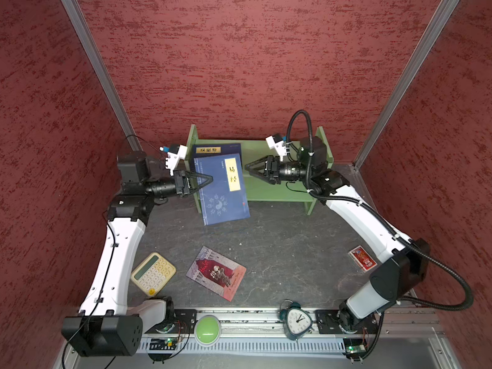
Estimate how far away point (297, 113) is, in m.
0.60
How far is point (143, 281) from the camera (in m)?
0.82
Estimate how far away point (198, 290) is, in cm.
82.1
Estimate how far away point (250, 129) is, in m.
1.10
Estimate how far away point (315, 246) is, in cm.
94.0
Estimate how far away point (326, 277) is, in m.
0.86
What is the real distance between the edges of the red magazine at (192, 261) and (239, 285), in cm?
20.2
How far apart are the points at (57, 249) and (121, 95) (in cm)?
65.2
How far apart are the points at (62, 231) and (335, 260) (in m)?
0.97
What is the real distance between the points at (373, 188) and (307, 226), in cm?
44.5
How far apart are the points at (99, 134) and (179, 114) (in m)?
0.33
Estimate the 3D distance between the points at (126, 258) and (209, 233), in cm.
54.0
